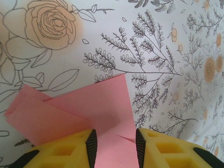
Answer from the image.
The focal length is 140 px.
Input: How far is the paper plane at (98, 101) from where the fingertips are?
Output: 2.5 cm
